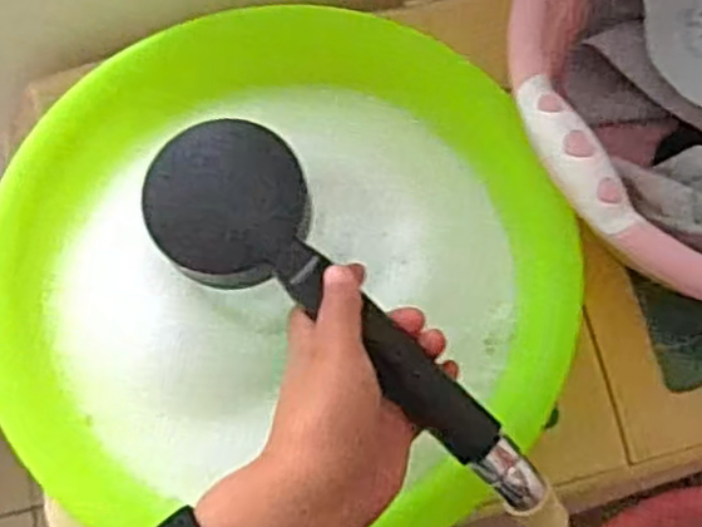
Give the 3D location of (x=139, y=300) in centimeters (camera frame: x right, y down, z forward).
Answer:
(-13.9, 2.4, 58.0)

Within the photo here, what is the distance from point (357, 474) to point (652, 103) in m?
0.417

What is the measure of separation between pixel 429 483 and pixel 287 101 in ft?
0.883

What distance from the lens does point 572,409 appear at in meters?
0.611

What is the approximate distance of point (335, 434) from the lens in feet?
1.234

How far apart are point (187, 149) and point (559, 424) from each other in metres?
0.323

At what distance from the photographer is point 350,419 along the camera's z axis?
38.2cm

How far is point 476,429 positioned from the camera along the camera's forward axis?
438mm

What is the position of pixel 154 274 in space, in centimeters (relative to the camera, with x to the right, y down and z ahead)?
(-13.1, 0.7, 58.5)

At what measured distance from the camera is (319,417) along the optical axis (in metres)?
0.375

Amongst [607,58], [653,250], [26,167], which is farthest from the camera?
[607,58]

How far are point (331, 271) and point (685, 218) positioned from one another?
10.02 inches

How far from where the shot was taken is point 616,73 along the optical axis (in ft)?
2.155

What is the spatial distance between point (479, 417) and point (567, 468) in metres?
0.204

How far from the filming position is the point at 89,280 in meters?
0.569

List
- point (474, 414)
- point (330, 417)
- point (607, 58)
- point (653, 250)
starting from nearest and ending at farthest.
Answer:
1. point (330, 417)
2. point (474, 414)
3. point (653, 250)
4. point (607, 58)

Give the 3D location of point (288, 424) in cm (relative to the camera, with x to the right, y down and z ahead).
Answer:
(-2.7, 7.1, 38.0)

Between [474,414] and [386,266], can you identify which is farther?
[386,266]

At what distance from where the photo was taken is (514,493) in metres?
0.447

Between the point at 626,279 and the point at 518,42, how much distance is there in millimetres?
190

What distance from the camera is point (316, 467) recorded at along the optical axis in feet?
1.215

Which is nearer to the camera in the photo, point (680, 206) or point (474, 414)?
point (474, 414)

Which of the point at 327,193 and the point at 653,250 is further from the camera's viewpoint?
the point at 327,193
